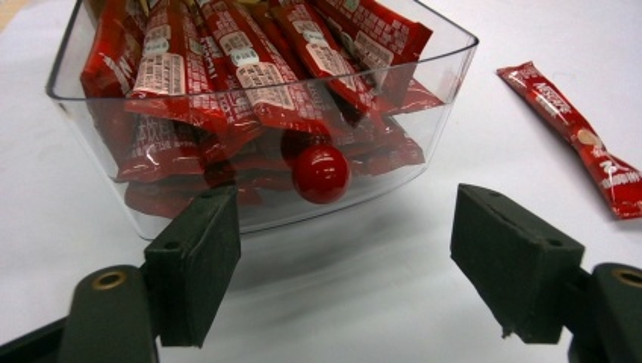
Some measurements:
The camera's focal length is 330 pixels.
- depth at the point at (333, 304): 128 mm
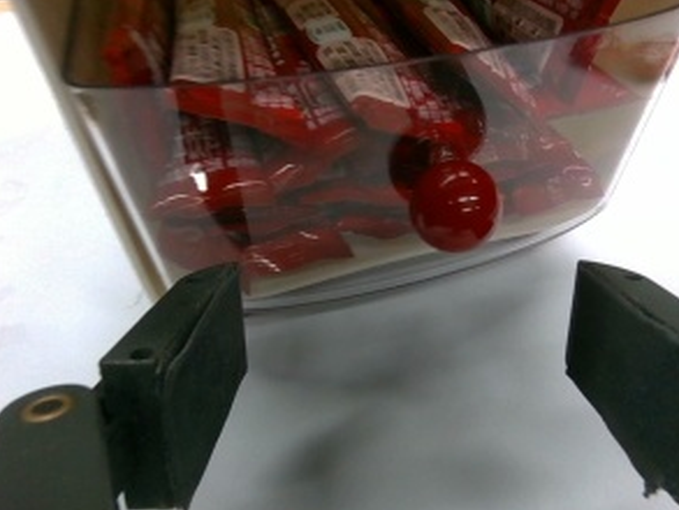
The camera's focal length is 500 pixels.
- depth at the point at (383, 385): 131 mm
